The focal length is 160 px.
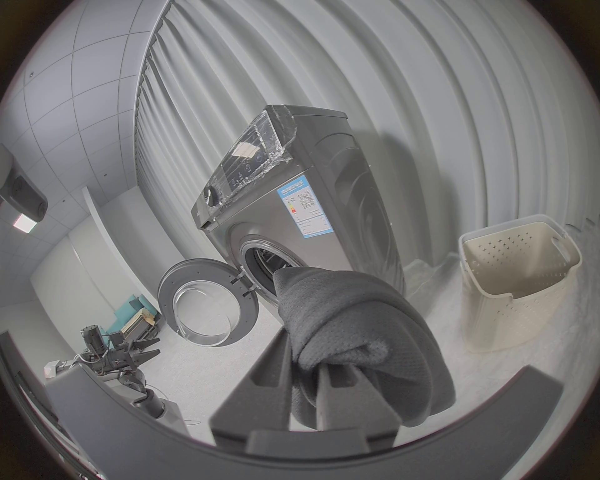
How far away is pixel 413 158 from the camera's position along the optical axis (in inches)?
19.83

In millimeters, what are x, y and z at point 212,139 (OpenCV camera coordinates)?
(-610, -694, 930)

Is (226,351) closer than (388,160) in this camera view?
No

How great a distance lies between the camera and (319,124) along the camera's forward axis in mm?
301

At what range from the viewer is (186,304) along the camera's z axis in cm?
57.2

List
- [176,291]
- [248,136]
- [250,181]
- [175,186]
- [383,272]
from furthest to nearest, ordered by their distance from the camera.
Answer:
[175,186] → [176,291] → [383,272] → [250,181] → [248,136]

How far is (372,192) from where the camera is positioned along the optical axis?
47.6cm

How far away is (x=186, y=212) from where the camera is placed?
1836 millimetres

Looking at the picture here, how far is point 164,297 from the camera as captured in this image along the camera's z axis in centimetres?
53.8

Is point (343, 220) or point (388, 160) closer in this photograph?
point (343, 220)

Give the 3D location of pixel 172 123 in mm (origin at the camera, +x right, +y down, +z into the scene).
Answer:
(-1169, -1060, 1028)

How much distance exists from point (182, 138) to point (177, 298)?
1342mm

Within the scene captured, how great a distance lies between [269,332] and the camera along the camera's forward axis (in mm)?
954

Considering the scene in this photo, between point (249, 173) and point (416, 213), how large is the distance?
739 mm

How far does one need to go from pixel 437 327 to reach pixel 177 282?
1061 millimetres

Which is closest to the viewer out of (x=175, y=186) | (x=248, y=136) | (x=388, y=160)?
(x=248, y=136)

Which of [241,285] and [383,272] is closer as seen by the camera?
[383,272]

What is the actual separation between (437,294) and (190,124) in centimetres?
190.4

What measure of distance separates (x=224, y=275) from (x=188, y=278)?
0.15 meters

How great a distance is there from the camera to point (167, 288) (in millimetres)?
536

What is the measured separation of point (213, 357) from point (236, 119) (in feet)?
5.33

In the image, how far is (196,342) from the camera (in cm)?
56.7

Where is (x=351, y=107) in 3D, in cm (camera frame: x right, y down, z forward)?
(21.0, -54.9, 54.0)
